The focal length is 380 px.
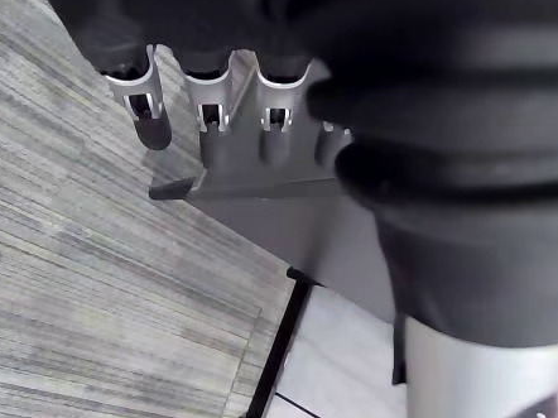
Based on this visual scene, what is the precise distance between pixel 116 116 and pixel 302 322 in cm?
55.9

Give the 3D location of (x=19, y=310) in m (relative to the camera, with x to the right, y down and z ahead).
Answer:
(-0.362, 0.141, 0.519)

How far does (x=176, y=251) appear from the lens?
2.225 ft

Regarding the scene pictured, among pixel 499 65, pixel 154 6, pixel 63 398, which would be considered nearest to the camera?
pixel 499 65

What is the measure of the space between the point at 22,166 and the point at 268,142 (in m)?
0.485

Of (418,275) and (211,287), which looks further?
(211,287)

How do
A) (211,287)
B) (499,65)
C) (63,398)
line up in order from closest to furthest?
(499,65) < (63,398) < (211,287)

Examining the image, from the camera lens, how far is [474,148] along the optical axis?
55mm

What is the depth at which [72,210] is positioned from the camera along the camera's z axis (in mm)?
558

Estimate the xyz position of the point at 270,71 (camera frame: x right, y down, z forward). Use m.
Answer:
(-0.003, -0.049, 0.135)

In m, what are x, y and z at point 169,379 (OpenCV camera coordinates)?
(-0.199, 0.309, 0.684)

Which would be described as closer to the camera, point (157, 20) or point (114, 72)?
point (157, 20)

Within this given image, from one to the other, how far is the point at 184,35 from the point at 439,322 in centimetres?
7.9

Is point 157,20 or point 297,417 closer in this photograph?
point 157,20

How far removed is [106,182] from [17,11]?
252mm

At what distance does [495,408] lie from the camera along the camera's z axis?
69 millimetres

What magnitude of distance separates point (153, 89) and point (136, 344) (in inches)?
23.86

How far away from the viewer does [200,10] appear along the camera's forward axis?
7.5 cm

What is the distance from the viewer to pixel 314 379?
0.754m

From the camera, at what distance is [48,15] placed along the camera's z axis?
0.520m

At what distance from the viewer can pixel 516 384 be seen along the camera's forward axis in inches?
2.62

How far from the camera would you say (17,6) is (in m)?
0.495

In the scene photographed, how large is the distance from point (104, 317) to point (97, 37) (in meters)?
0.601
